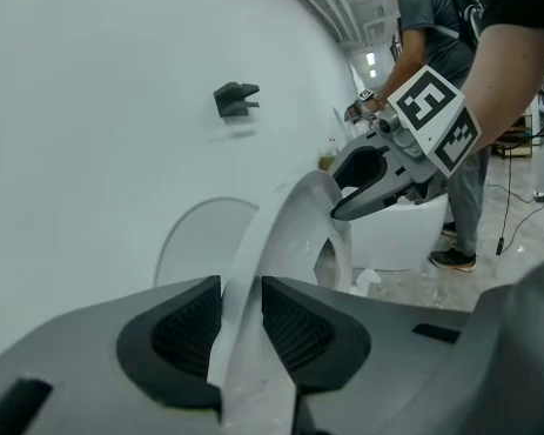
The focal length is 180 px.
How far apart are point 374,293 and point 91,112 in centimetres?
143.4

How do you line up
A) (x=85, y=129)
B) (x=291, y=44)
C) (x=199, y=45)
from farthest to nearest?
(x=291, y=44) → (x=199, y=45) → (x=85, y=129)

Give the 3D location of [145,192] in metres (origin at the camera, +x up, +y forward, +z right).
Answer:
(0.061, 0.402, -0.343)

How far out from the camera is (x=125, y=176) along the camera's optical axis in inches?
13.90

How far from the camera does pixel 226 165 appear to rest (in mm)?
627

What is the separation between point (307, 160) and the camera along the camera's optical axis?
1194 mm

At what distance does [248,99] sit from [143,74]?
0.47 m

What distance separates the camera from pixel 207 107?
531 millimetres

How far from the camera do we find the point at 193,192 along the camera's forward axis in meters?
0.53

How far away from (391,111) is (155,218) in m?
0.55

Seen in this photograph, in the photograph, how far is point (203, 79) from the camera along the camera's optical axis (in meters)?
0.50

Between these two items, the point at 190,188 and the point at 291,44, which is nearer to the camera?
the point at 190,188

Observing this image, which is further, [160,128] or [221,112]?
[221,112]

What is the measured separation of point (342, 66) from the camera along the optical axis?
262.3 cm

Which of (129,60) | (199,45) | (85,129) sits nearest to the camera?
(85,129)

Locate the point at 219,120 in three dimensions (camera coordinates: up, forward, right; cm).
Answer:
(36.3, 58.0, -19.1)

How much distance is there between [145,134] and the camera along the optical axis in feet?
1.24

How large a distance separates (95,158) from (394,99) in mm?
581

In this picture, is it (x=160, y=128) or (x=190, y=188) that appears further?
(x=190, y=188)

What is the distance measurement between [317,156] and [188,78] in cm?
110.9

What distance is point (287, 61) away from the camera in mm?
973

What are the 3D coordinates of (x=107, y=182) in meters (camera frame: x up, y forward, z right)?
(0.075, 0.319, -0.403)

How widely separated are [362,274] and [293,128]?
3.247 feet
